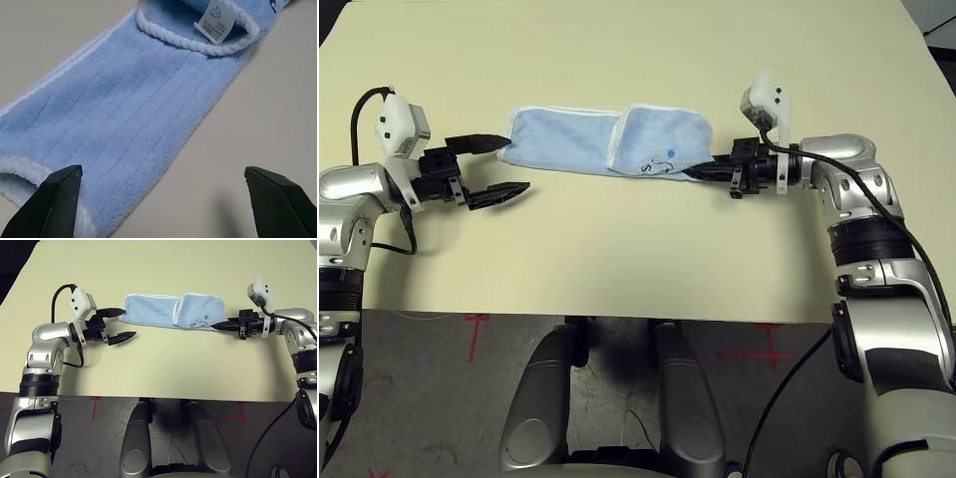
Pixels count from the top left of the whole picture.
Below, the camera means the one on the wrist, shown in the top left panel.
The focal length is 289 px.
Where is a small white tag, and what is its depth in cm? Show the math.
Pixel: (216, 23)
Edges: (207, 37), (224, 5)
Size in pixels = sqrt((224 - 207)**2 + (37 - 5)**2) = 36 px
Physical size ~ 1.9 cm
Distance = focal length * physical size / size in pixels = 289 * 1.9 / 36 = 15.3 cm
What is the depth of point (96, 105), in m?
0.142
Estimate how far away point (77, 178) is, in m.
0.114
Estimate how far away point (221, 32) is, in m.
0.158
